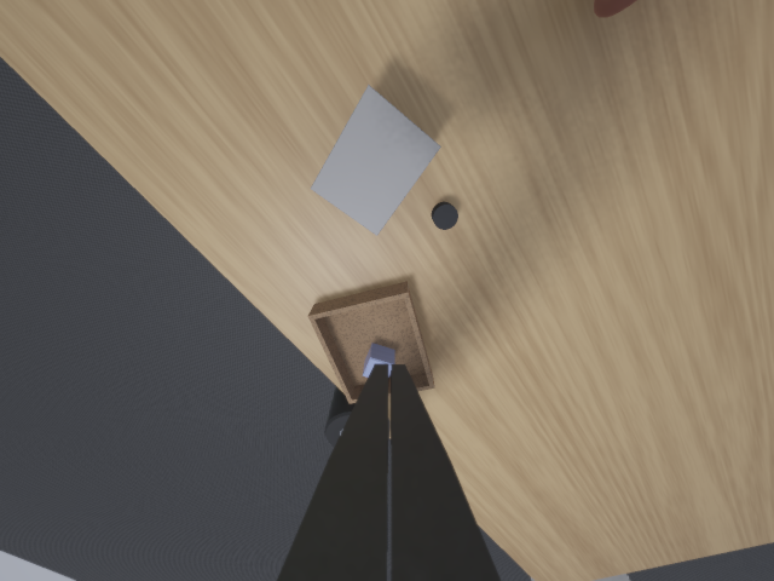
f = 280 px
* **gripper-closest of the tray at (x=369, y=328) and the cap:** the cap
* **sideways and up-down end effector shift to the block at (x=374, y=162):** 1.1 centimetres to the left, then 6.1 centimetres up
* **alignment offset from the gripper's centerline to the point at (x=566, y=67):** 13.4 centimetres to the right, then 12.6 centimetres up
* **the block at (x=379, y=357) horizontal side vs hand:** left
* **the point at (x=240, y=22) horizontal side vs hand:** left
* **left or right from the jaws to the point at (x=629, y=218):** right
